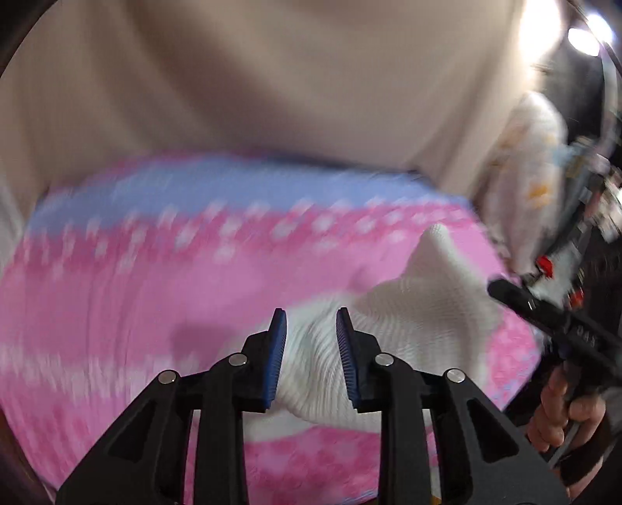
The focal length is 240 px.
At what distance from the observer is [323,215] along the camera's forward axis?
0.48 meters

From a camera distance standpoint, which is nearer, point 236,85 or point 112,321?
point 112,321

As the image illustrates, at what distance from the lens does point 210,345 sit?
0.915 ft

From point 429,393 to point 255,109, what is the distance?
1.837 feet

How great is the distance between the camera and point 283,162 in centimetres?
57.9

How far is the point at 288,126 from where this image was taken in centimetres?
50.0

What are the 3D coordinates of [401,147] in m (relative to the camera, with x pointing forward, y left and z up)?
(0.570, -0.246, 0.286)

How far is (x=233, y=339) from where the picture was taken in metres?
0.29

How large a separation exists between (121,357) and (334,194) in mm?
516

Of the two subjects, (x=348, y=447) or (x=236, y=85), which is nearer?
(x=348, y=447)

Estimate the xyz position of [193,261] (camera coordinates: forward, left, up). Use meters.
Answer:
(0.348, 0.187, -0.012)

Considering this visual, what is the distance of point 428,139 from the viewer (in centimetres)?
54.6

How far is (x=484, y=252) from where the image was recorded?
1.810ft

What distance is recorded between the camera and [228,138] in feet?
1.78

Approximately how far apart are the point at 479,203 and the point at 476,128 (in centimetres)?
30.4

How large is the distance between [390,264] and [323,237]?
5.44 inches

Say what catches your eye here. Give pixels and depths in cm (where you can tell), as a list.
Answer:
- lamp [583, 35]
- pink blanket [155, 280]: 31.0 cm

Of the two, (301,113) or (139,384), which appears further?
(301,113)
